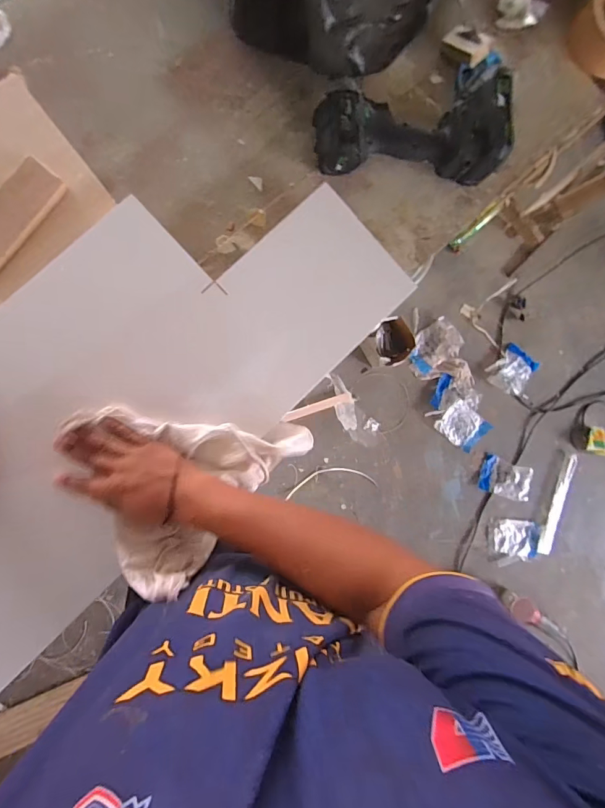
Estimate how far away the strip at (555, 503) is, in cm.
142.5
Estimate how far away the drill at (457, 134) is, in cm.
49.5
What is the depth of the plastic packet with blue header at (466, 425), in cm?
138.0
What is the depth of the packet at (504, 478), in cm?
140.0
